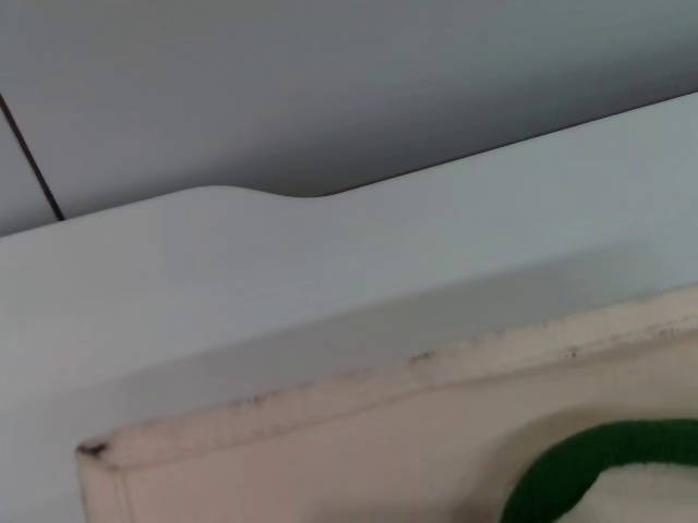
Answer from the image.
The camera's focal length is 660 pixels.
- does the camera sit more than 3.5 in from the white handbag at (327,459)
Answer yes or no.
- yes
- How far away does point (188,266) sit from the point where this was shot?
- 11.0 in
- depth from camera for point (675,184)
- 12.5 in
